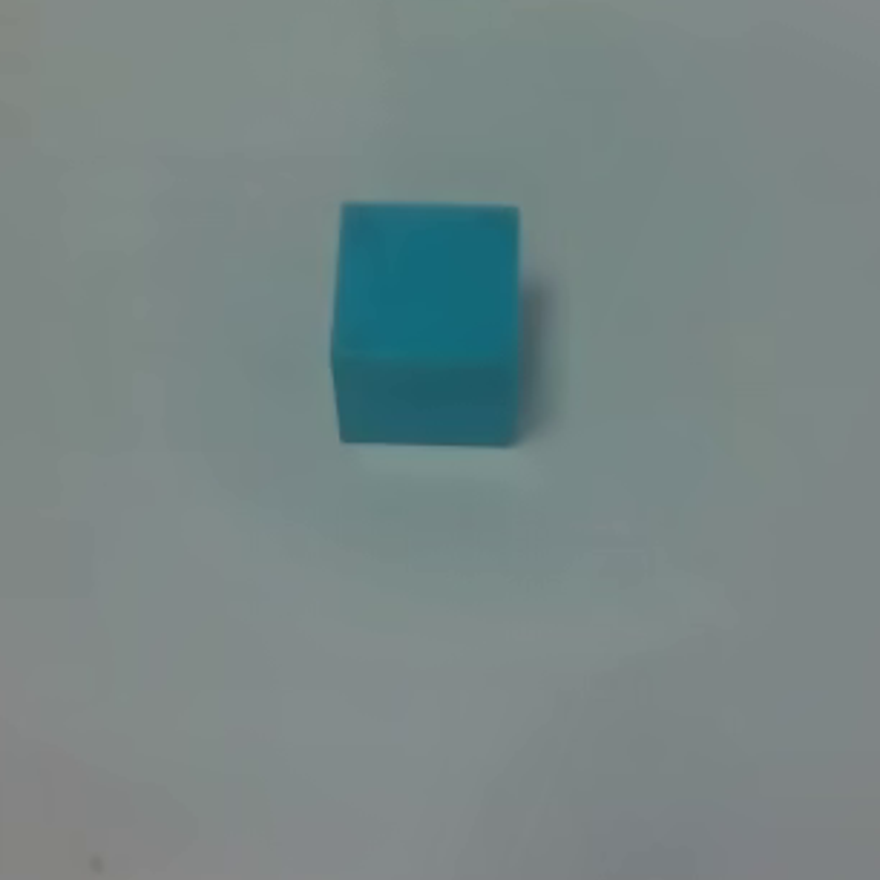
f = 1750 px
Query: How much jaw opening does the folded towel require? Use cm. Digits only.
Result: Folded towel not visible
